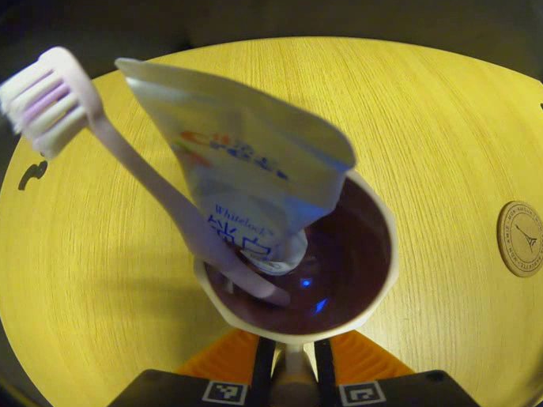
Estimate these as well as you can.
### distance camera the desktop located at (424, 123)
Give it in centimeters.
22.7 centimeters

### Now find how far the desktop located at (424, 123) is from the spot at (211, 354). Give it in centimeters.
29.3 centimeters

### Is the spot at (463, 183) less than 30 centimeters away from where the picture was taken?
Yes

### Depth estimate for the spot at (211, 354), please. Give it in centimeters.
8.4 centimeters

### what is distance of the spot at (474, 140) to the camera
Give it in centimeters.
21.7 centimeters

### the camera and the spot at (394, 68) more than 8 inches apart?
Yes

